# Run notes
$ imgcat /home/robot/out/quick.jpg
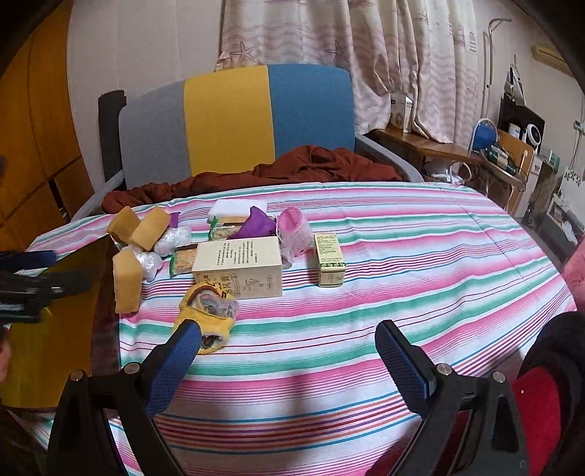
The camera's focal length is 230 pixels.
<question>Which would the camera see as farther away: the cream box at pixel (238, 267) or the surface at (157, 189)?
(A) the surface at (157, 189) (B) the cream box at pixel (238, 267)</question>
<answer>A</answer>
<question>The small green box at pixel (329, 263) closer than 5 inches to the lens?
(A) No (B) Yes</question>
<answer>A</answer>
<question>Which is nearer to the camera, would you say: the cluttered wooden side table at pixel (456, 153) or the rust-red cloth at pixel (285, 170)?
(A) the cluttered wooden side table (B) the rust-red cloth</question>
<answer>B</answer>
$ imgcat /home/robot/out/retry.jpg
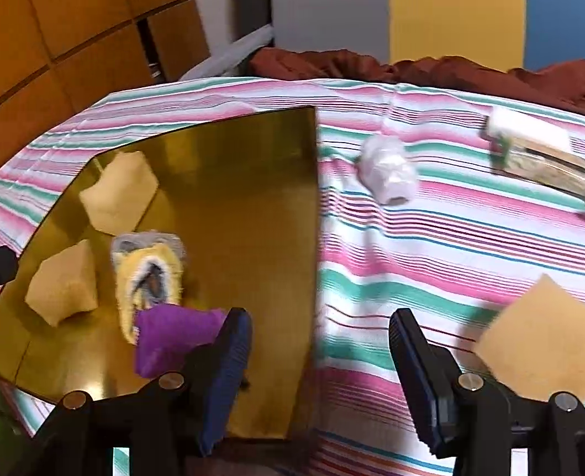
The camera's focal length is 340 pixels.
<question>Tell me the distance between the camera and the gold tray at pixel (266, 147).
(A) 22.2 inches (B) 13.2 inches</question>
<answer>B</answer>
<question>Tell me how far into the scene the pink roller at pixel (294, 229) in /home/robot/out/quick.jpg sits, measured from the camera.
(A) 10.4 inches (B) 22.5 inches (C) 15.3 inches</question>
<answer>A</answer>
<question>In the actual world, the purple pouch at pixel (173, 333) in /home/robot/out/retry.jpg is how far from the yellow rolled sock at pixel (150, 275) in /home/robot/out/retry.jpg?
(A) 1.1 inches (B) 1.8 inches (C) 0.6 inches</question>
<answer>B</answer>
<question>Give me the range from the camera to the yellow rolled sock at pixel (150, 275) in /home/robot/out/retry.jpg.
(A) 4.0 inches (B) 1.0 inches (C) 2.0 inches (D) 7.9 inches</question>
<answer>D</answer>
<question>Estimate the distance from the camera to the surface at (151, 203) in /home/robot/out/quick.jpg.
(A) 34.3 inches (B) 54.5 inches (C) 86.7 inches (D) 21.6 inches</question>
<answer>D</answer>
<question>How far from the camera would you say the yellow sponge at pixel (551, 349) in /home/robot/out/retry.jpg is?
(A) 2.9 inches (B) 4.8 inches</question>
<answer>B</answer>
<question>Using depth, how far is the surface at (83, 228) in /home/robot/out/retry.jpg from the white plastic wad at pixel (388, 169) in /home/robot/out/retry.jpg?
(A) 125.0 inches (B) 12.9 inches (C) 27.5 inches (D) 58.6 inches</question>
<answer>B</answer>
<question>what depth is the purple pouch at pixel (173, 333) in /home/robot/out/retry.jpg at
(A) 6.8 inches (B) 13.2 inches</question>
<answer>A</answer>
